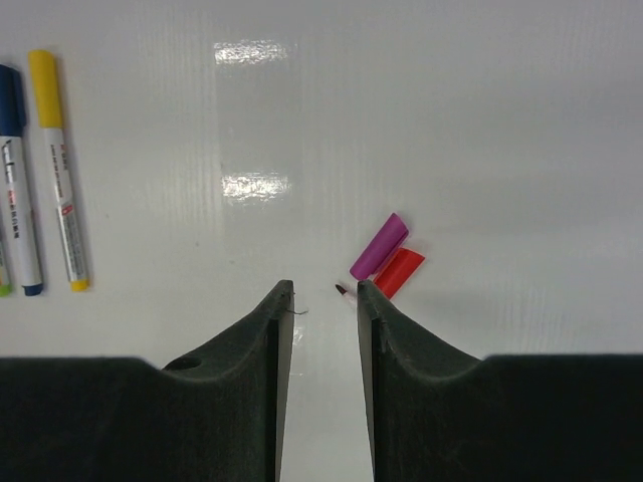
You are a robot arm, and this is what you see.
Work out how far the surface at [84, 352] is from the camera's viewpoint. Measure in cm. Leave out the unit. 26.4
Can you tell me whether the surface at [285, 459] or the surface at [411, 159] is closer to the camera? surface at [411, 159]
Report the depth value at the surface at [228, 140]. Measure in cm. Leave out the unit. 22.3
